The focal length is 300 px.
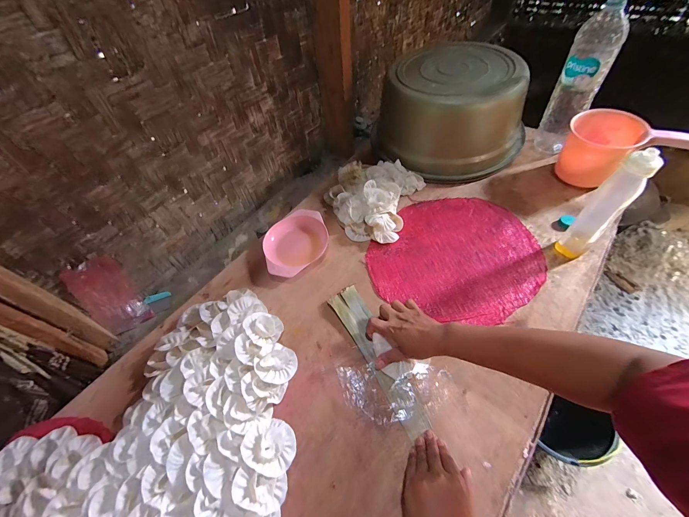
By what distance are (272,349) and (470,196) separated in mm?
569

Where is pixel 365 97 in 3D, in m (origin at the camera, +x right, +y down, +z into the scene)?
(0.077, -0.589, 1.094)

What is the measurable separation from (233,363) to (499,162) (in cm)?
77.7

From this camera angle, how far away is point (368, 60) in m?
0.99

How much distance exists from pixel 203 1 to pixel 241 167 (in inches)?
13.66

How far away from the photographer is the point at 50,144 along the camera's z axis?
1.629 ft

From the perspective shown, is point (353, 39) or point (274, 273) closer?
point (274, 273)

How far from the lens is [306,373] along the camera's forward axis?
52.1cm

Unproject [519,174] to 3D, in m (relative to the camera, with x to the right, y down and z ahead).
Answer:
(0.434, -0.209, 0.741)

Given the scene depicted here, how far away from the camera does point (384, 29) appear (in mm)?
971

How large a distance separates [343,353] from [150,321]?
509mm

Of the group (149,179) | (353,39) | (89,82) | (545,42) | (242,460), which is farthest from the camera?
(545,42)

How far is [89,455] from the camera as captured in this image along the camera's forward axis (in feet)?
1.54

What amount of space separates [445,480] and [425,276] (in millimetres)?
355

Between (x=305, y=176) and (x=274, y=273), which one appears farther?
(x=305, y=176)

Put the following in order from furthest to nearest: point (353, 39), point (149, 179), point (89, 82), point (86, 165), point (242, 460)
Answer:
point (353, 39), point (149, 179), point (86, 165), point (89, 82), point (242, 460)

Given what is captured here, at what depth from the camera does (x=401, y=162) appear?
808mm

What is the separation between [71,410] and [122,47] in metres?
0.64

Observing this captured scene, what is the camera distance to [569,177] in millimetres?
714

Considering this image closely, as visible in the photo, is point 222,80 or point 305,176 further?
point 305,176

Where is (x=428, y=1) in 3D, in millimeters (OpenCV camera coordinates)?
(301, -926, 1075)

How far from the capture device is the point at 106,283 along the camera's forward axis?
2.157 ft

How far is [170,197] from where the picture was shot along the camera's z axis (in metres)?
0.70
